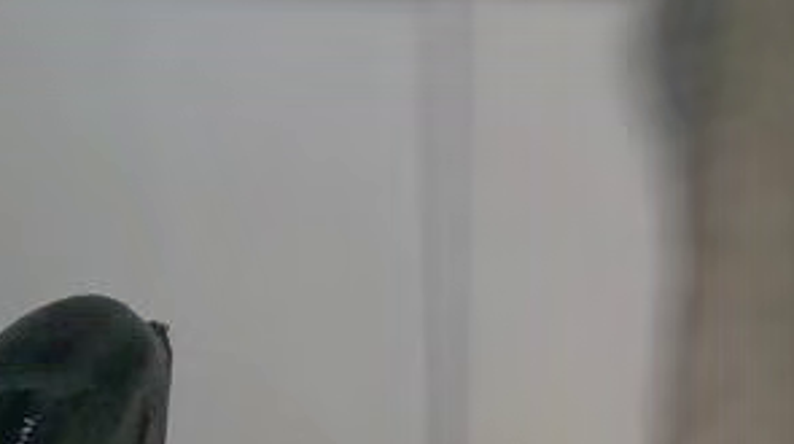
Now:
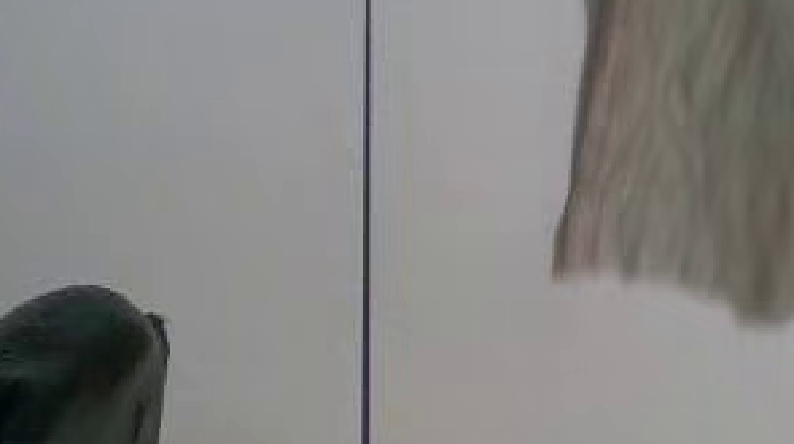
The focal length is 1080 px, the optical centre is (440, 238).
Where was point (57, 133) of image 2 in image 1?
hidden
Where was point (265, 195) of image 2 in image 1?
out of view
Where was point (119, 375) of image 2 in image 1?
on the gripper
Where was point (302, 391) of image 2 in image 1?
out of view
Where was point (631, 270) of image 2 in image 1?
out of view
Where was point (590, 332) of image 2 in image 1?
out of view
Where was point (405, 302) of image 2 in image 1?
out of view
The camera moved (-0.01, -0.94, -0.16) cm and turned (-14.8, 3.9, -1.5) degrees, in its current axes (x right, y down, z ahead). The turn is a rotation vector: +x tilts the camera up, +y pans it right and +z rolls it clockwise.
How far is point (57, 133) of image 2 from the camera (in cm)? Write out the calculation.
Same point in image 1: hidden, so can't triangulate
Estimated depth ≈ 42.2 cm
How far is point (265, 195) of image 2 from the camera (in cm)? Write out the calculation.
Same point in image 1: out of view, so can't triangulate
Estimated depth ≈ 42.3 cm
